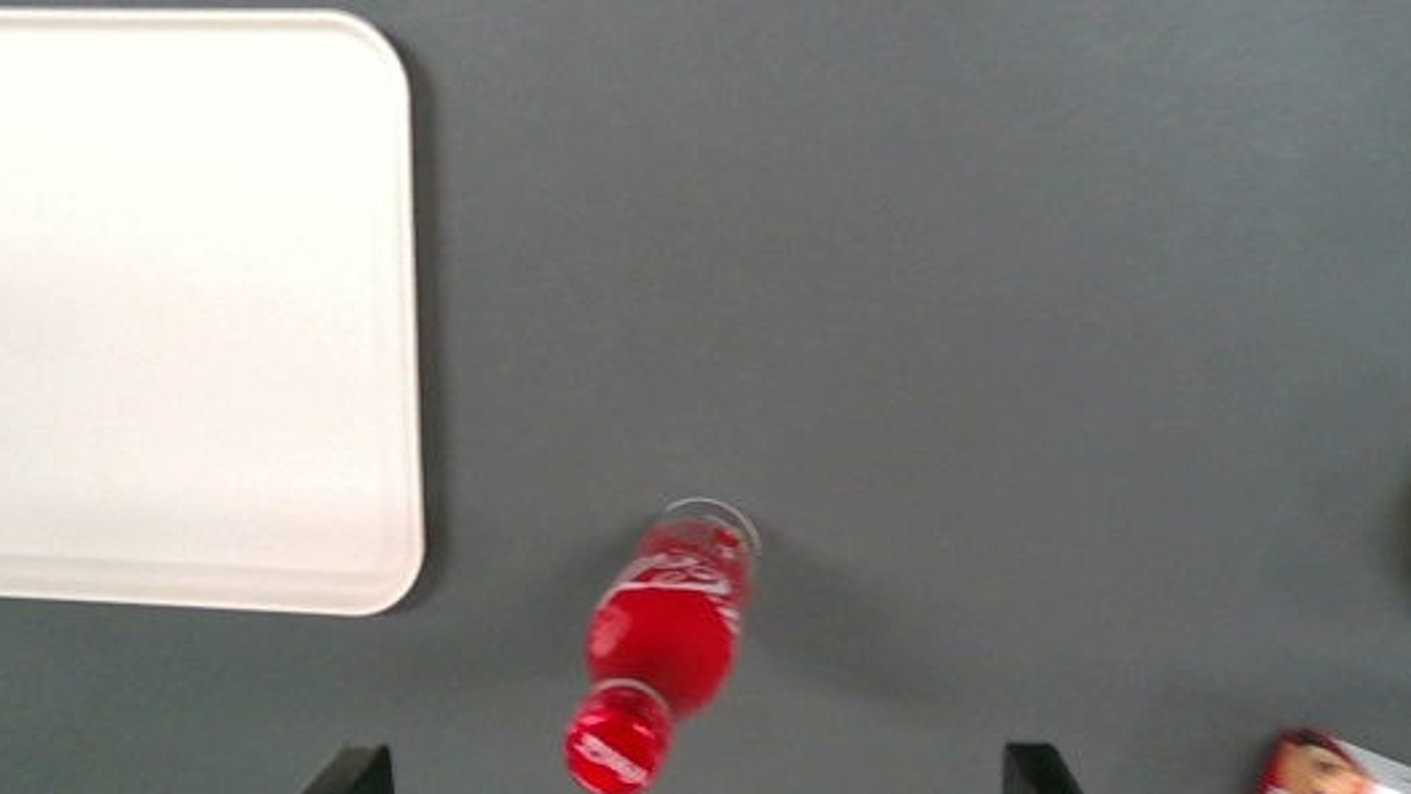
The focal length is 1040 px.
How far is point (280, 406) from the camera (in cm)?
46.9
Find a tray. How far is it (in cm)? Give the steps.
Pixel: (154, 347)
Edges: (152, 12), (152, 602)
Size in the image = 602 - 12 = 590 px
True size: about 26.8 cm
Distance from the camera = focal length * true size / size in the image = 1040 * 26.8 / 590 = 47.2 cm
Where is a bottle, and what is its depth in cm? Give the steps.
Pixel: (666, 623)
Edges: (592, 626), (727, 671)
Size in the image = sqrt((727 - 592)^2 + (671 - 626)^2) = 142 px
True size: about 4.9 cm
Distance from the camera = focal length * true size / size in the image = 1040 * 4.9 / 142 = 35.9 cm
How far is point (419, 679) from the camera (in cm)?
48.8
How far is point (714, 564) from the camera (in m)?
0.394
